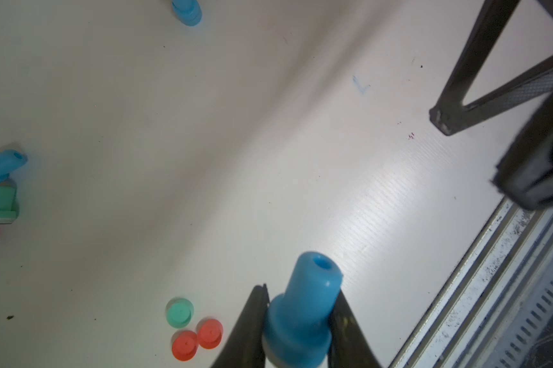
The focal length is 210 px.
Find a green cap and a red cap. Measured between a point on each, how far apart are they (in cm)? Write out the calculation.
Green cap: pixel (179, 314), depth ≈ 23.5 cm
Red cap: pixel (185, 343), depth ≈ 23.5 cm
Gap in the image plane ≈ 3.1 cm
Depth gap = 23.5 − 23.5 = 0.0 cm
Total distance = √(gap in the image plane² + depth gap²) = √(3.1² + 0.0²) = 3.1 cm
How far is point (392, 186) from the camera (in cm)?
25.4
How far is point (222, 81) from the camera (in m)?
0.240
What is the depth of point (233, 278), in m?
0.241
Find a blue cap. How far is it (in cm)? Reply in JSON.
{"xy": [296, 340], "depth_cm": 7.4}
